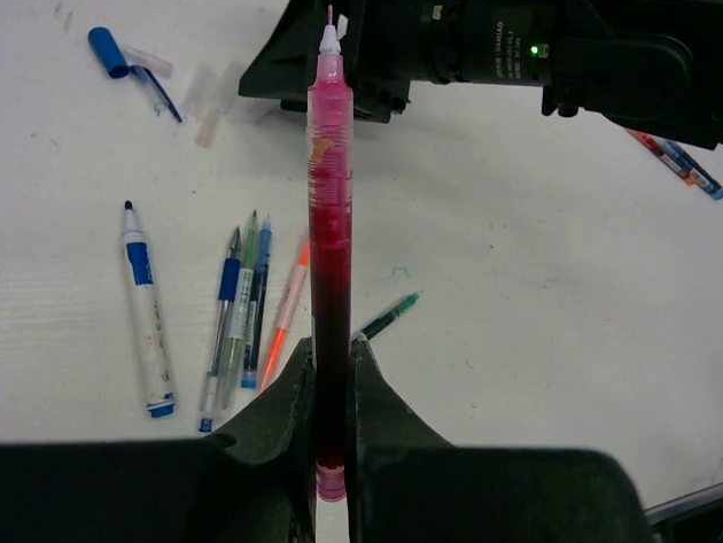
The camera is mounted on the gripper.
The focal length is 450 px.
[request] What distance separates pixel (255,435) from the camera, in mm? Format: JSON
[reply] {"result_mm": 78}
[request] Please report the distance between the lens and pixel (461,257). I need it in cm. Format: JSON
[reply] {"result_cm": 38.8}
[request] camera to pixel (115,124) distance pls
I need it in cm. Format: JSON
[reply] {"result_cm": 30.9}
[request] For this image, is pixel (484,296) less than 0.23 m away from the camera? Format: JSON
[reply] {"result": false}
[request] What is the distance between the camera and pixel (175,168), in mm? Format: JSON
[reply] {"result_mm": 317}
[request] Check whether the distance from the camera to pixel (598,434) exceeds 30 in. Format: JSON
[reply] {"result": false}
